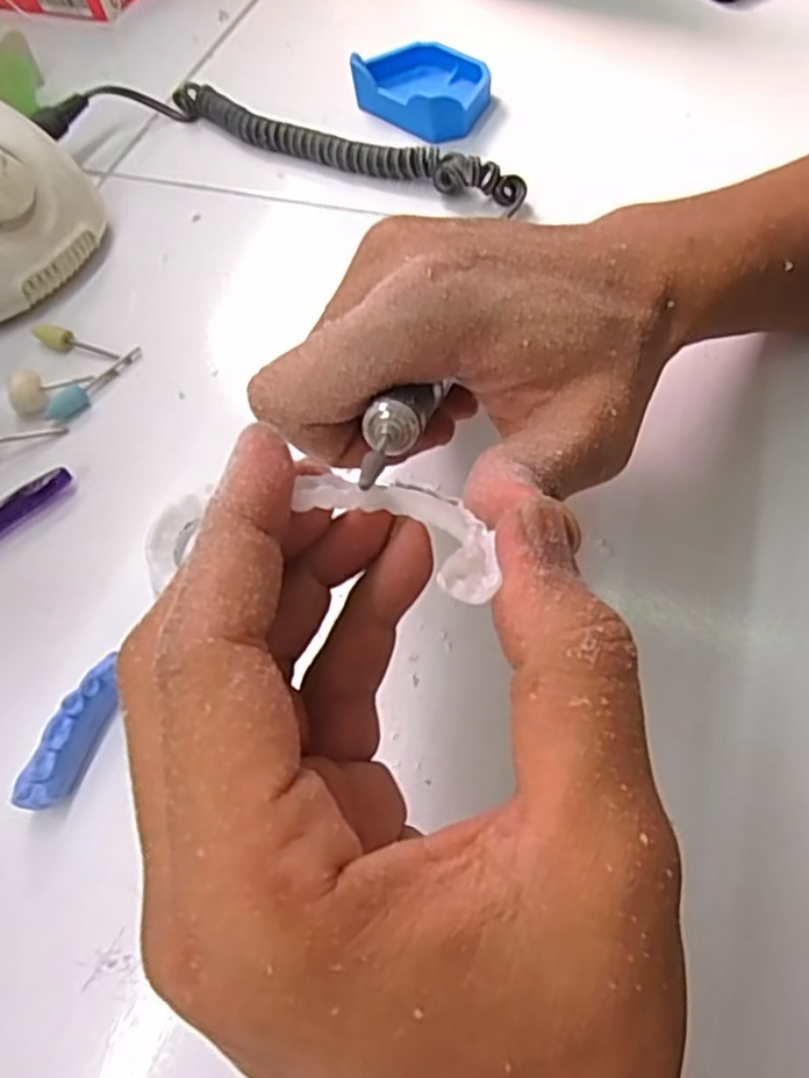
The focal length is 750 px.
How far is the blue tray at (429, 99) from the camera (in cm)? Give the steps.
Opposite edges: (350, 59), (485, 114)
Actual size ≈ 8.4 cm
Size in the image = √((485 - 350)² + (114 - 59)²) = 146 px
Distance from the camera = focal length · actual size / size in the image = 750 · 8.4 / 146 = 43.2 cm
